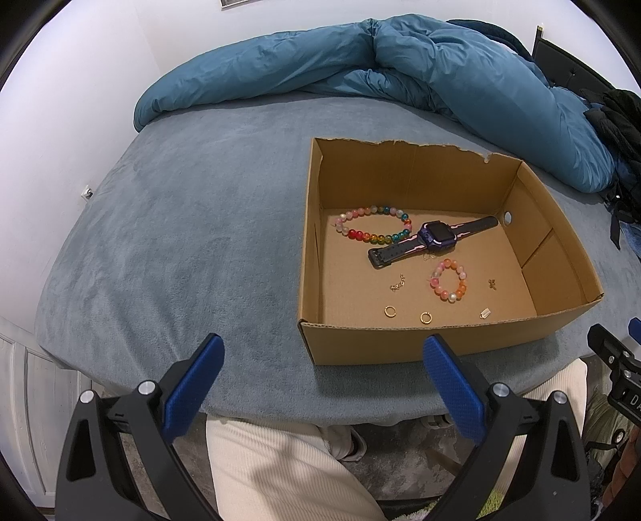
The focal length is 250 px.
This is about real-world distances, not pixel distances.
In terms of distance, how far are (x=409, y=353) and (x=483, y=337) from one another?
0.197 feet

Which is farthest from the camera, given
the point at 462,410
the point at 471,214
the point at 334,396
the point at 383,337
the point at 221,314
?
the point at 471,214

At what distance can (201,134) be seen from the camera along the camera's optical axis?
1.602 ft

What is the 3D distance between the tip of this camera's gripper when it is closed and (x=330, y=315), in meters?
0.092

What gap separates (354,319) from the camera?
8.67 inches

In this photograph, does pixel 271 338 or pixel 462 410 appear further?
pixel 271 338

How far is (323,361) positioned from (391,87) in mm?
646

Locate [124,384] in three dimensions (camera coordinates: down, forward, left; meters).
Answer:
(0.141, 0.202, 0.238)

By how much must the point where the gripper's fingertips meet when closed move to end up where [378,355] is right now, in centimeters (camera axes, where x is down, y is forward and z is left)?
(3.1, 4.3, -4.4)

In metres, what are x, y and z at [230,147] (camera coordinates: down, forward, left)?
(-0.253, 0.447, 0.188)

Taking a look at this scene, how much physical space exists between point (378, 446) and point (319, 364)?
2.037ft

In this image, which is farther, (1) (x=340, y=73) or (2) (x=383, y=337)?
(1) (x=340, y=73)

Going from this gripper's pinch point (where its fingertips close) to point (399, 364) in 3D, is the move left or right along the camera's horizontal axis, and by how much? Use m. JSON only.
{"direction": "right", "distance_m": 0.076}

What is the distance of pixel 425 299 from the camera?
9.20 inches

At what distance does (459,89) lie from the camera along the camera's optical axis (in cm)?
35.1

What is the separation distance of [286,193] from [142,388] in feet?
1.093

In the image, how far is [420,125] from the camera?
45.2 centimetres

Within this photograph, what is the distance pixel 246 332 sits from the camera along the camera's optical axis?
0.786 ft

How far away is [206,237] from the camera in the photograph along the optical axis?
31.3cm

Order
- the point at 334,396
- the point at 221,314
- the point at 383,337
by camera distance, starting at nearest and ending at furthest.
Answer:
the point at 383,337
the point at 334,396
the point at 221,314

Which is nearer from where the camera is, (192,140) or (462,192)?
(462,192)

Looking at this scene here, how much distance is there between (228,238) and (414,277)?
239mm

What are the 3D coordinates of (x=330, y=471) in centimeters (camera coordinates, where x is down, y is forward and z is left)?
(25.0, 22.6, -1.2)

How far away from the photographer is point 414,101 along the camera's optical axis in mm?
489

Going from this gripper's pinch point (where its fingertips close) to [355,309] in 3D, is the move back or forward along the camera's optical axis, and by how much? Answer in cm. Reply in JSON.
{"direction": "forward", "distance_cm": 9.5}

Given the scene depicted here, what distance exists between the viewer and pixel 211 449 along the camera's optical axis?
226mm

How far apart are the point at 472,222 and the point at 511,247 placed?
0.077 m
